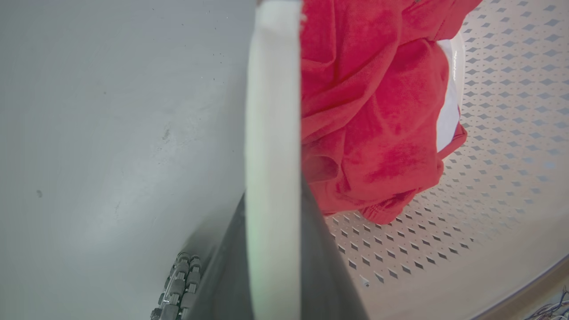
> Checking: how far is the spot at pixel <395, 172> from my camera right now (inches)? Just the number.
7.0
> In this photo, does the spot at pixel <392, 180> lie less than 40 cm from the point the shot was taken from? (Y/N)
Y
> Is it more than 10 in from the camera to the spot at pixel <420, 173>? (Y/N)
N
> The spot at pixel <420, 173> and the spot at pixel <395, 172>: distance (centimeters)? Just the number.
2.2
